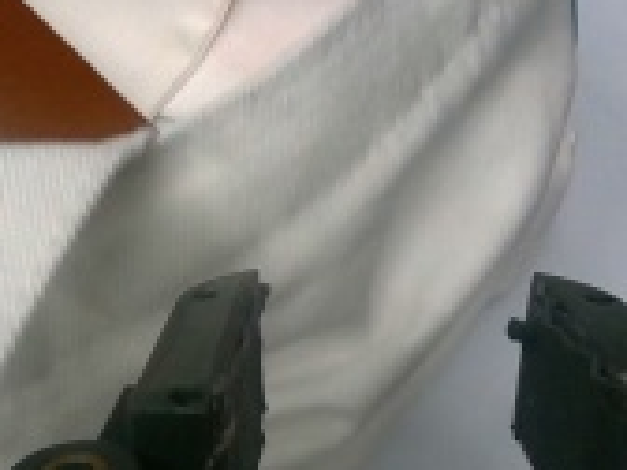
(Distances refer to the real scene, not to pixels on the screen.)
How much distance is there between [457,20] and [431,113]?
1.9cm

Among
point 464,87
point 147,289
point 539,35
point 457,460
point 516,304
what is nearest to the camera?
point 147,289

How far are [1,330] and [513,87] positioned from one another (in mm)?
117

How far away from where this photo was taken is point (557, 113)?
19.0cm

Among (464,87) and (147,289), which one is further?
(464,87)

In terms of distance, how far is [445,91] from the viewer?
6.07 inches

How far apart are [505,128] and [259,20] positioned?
131mm

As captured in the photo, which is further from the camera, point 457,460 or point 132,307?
point 457,460

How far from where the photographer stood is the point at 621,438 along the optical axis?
7.7 cm

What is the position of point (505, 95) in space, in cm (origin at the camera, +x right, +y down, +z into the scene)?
(4.1, -2.9, 17.5)

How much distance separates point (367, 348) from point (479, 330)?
96 mm

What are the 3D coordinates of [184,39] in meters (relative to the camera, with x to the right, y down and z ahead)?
(-0.044, -0.066, 0.282)

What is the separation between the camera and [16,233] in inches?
4.42

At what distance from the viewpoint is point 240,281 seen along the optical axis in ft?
0.367

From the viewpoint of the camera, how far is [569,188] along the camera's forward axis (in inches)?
10.79

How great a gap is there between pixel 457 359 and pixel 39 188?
15.3cm

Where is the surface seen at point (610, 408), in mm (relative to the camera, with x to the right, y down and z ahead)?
(30, 17, 80)

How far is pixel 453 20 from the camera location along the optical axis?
154 mm

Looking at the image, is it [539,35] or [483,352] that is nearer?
[539,35]

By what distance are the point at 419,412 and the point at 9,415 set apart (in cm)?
12.8

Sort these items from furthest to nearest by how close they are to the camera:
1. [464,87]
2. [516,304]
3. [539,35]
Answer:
[516,304] → [539,35] → [464,87]

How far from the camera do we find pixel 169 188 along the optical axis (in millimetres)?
125

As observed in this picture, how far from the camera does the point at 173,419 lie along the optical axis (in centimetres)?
7.4
